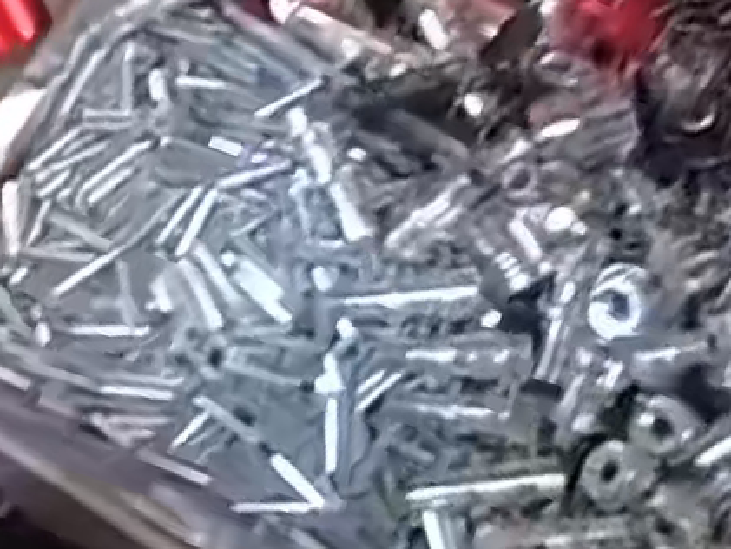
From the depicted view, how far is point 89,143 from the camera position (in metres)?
0.419

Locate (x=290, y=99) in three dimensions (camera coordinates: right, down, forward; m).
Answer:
(-0.027, -0.064, 0.420)

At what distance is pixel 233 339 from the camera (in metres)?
0.411

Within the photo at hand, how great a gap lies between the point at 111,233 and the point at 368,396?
0.112m

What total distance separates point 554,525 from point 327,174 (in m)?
0.141

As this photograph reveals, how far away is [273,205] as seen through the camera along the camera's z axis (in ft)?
1.358

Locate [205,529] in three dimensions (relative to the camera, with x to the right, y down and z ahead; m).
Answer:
(-0.053, 0.084, 0.377)

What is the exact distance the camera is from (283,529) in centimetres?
39.6

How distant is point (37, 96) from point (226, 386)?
12.5 cm

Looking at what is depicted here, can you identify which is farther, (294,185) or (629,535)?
(294,185)

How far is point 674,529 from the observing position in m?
0.369

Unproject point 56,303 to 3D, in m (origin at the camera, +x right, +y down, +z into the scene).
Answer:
(-0.111, 0.010, 0.407)

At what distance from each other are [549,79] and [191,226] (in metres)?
0.136

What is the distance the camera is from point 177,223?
0.418 metres

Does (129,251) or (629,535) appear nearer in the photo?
(629,535)

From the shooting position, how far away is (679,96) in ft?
1.284

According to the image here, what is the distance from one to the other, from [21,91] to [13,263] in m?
0.062

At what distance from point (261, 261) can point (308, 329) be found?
30 millimetres

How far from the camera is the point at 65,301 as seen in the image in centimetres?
40.7

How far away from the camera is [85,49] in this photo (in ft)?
1.368
